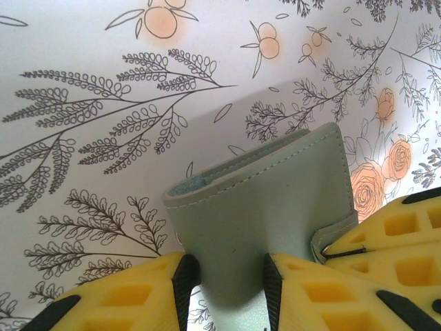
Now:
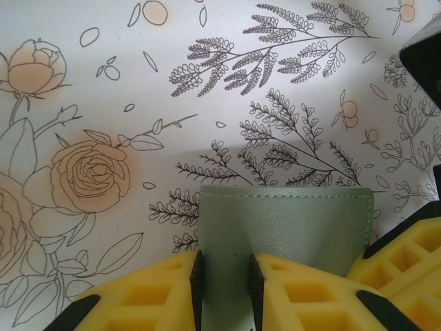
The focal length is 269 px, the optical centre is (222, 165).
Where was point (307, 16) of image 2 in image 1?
[119, 75]
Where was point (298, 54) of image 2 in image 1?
[111, 132]
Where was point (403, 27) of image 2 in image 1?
[266, 67]
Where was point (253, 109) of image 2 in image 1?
[46, 226]
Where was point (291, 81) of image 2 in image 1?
[105, 172]
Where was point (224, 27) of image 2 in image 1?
out of view
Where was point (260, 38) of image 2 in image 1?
[38, 123]
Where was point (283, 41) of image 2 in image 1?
[82, 119]
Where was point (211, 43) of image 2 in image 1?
out of view
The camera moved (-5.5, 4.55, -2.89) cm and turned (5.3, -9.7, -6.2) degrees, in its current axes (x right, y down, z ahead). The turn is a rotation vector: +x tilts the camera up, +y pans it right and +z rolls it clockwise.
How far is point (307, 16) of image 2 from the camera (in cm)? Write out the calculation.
Match in image 1: (119, 75)
Lens distortion: small
With the camera's turn undone = (119, 75) rotated by (-5.3, 9.7, 6.2) degrees = (179, 98)
Parallax in x = 179 − 307 = -128 px
Pixels from centre = 179 − 222 = -43 px
Depth = (focal length × move right − pixels from centre × move ahead) / parallax = (269 × (-5.5) − (-43) × (-2.89)) / (-128) = (-1479.5 − 124.27) / (-128) = -1603.77 / (-128) = 12.5 cm
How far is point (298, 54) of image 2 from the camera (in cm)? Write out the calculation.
Match in image 1: (111, 132)
Lens distortion: small
With the camera's turn undone = (111, 132) rotated by (-5.3, 9.7, 6.2) degrees = (164, 149)
Parallax in x = 164 − 298 = -134 px
Pixels from centre = 164 − 222 = -58 px
Depth = (focal length × move right − pixels from centre × move ahead) / parallax = (269 × (-5.5) − (-58) × (-2.89)) / (-134) = (-1479.5 − 167.62) / (-134) = -1647.12 / (-134) = 12.3 cm
